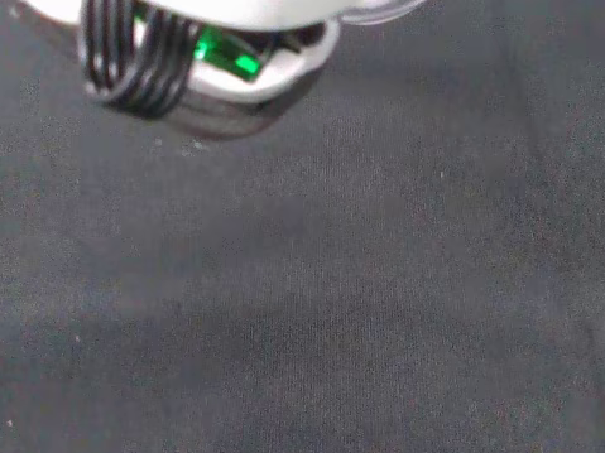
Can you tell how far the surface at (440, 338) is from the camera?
7.1 inches

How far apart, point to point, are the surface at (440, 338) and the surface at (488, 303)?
0.6 inches

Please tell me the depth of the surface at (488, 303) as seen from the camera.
7.3 inches

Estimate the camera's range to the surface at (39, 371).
7.5 inches

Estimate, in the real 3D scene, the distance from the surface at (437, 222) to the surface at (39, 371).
4.2 inches

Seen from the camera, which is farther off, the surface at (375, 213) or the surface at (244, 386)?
the surface at (375, 213)

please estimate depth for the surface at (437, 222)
8.1 inches

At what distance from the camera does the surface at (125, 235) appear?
8.6 inches

